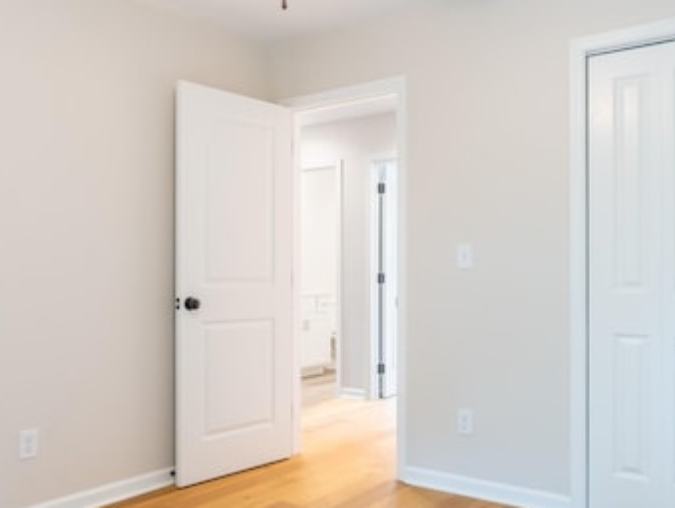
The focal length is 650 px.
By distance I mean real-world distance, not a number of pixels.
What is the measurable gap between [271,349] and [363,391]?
2140 mm

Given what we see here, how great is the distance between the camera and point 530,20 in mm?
2987

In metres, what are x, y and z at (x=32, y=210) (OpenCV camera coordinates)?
(-1.32, -0.19, 2.94)

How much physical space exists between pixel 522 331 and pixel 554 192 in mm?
664

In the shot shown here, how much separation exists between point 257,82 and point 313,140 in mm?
2105

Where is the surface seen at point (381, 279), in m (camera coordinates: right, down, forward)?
(0.41, 0.23, 5.81)

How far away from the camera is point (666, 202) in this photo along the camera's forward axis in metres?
2.60

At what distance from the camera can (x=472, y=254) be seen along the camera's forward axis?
124 inches

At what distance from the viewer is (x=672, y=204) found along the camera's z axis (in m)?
2.58

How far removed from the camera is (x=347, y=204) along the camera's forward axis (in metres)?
5.92

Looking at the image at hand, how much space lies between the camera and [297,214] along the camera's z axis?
3.96 metres

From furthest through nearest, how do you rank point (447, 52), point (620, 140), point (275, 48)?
1. point (275, 48)
2. point (447, 52)
3. point (620, 140)

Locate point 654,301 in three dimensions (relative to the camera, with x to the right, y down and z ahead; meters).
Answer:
(1.34, 0.20, 2.63)

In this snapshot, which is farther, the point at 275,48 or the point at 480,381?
the point at 275,48

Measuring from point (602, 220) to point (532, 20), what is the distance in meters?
0.99

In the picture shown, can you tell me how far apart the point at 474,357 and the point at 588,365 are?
55cm

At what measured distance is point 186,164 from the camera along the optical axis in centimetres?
341

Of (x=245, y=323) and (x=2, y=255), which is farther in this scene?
(x=245, y=323)

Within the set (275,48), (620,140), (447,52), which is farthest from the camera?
(275,48)

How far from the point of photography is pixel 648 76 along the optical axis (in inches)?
105

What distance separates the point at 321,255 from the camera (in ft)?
24.2

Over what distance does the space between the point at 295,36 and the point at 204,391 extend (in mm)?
2103

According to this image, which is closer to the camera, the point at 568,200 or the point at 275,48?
the point at 568,200
